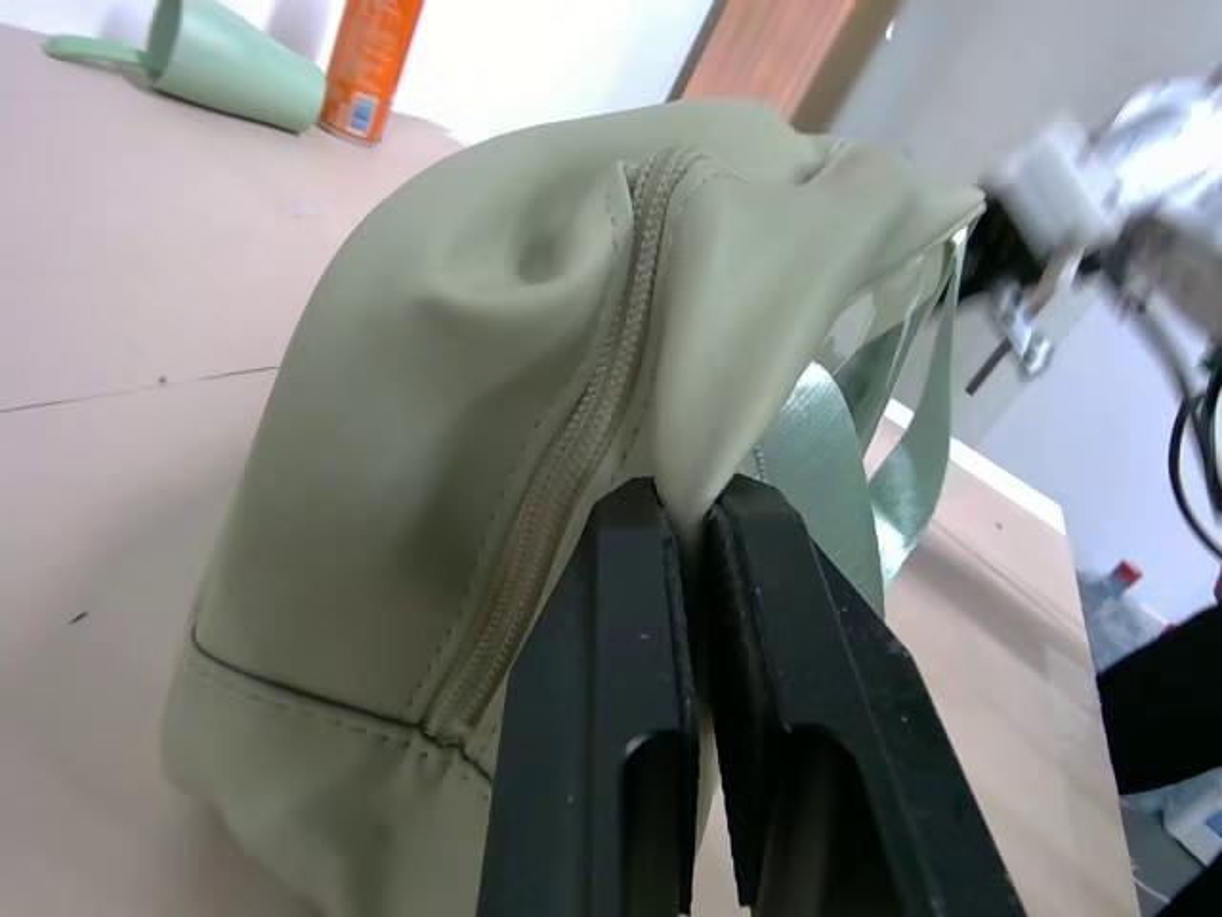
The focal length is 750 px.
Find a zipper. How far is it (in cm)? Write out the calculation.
Position in the image: (575, 453)
Opposite edges: (460, 737), (681, 149)
Span in pixels = √((681 − 460)² + (737 − 149)²) = 628 px
Actual span ≈ 9.3 cm
Depth = focal length × actual span ÷ span in pixels = 750 × 9.3 ÷ 628 = 11.1 cm
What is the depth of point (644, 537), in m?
0.075
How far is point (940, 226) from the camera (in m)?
0.130
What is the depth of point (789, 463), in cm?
11.4
